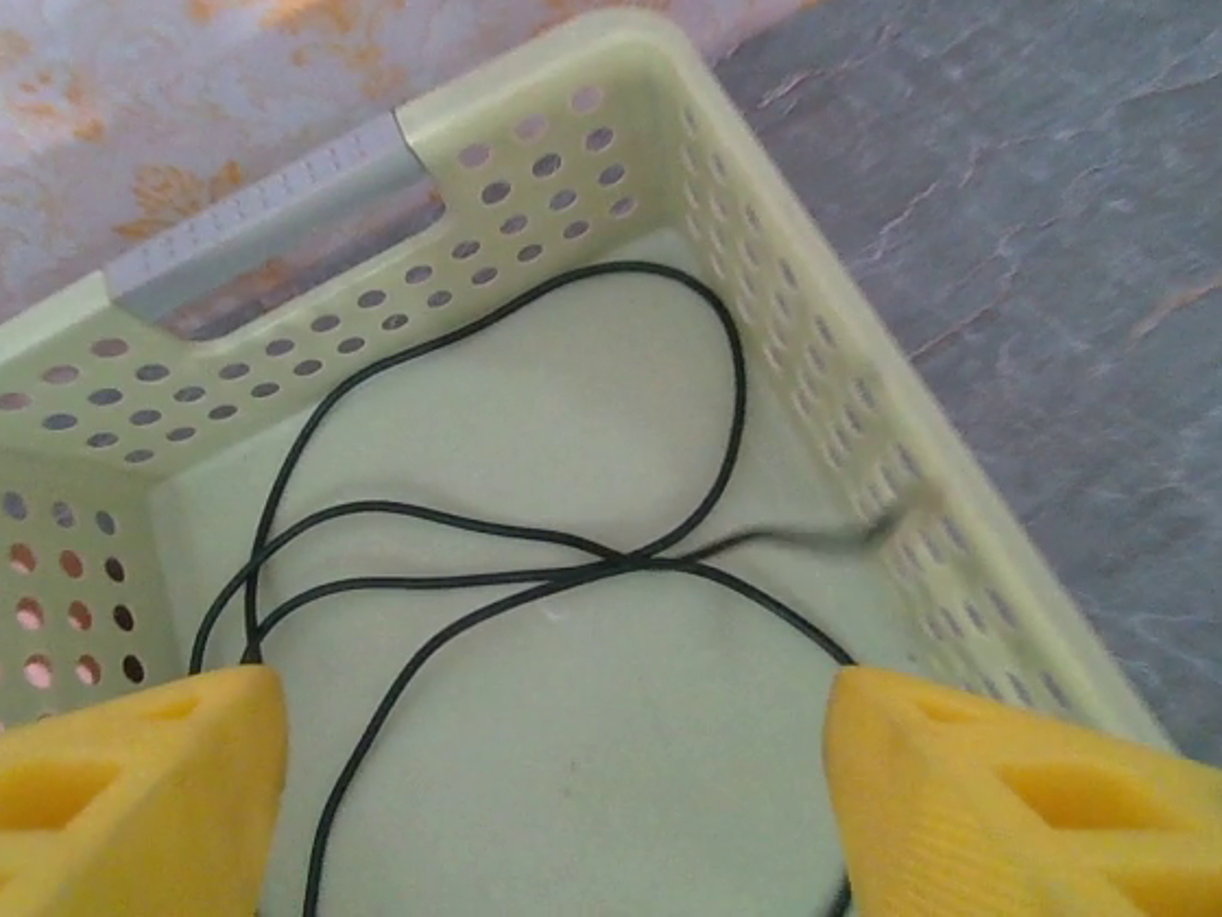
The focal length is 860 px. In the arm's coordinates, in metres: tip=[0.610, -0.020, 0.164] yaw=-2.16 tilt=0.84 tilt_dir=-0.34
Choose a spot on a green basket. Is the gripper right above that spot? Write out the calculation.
Green basket: pixel (262, 219)
Where the gripper would land: (696, 703)
Gap right in the picture ≈ -0.084 m
Gap up in the picture ≈ 0.105 m
Picture right, in the arm's axes = (cos(yaw), sin(yaw)) = (cos(-2.16), sin(-2.16)) = (-0.556, -0.831)
Picture up, in the arm's axes = (-sin(yaw), cos(yaw)) = (0.831, -0.556)
Move = gap right · picture right + gap up · picture up = -0.084 · (-0.556, -0.831) + 0.105 · (0.831, -0.556) = (0.134, 0.011) m
Target = tip + move = (0.610, -0.020) + (0.134, 0.011) = (0.744, -0.009) m
Distance to move = √(0.134² + 0.011²) = 0.134 m
Lined up (within 0.02 m)? 0.134 ≥ 0.02, so no
